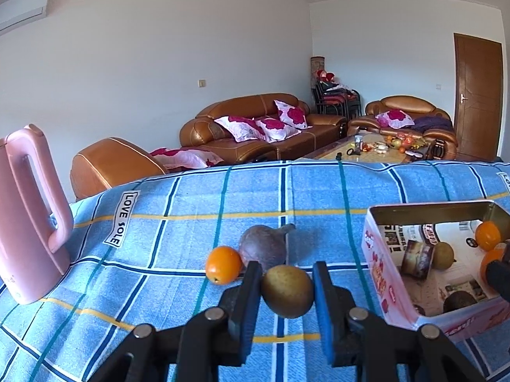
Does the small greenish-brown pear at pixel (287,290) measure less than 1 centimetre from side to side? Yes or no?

no

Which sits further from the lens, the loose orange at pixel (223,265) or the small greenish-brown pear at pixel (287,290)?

Probably the loose orange.

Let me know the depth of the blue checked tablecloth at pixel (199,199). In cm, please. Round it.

Close to 30 centimetres.

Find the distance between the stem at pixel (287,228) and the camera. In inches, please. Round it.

9 inches or so.

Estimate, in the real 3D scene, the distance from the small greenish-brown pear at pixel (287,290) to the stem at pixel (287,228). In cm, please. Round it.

That's roughly 13 centimetres.

